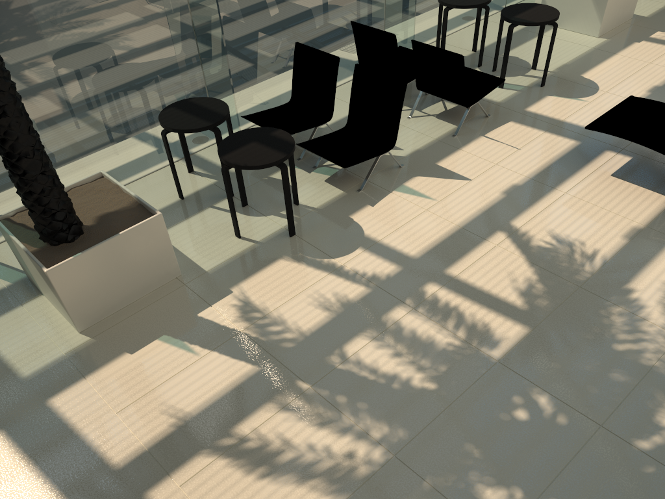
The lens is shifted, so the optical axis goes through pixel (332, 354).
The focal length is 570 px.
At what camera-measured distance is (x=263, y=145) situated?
496 centimetres

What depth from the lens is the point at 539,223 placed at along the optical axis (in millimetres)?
5280

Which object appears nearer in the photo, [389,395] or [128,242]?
[389,395]

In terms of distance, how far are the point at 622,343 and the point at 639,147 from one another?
3042 mm

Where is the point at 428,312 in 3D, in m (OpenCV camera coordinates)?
(0.77, -0.34, 4.57)

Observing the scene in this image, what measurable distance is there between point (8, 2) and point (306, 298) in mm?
3361

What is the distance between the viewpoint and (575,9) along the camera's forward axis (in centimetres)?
812

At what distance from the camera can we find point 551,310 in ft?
14.8

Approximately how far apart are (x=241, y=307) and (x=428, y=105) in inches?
157

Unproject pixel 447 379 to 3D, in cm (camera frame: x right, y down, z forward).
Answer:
(83, 18, 410)

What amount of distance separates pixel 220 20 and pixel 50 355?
3487 mm

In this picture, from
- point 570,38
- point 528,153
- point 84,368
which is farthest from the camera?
point 570,38

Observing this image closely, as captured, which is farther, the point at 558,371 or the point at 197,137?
the point at 197,137

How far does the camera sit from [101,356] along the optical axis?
442cm

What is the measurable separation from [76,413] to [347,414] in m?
1.94

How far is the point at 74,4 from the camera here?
488 cm

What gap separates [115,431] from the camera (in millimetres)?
3937

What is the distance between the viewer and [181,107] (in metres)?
5.54

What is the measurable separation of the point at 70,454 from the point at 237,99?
4.54 meters

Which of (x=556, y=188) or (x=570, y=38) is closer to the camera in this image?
(x=556, y=188)

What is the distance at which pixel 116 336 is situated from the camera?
4560 mm

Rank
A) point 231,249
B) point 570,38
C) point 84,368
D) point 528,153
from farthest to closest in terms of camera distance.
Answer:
point 570,38, point 528,153, point 231,249, point 84,368

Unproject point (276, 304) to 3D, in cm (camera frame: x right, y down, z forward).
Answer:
(-46, -42, 472)
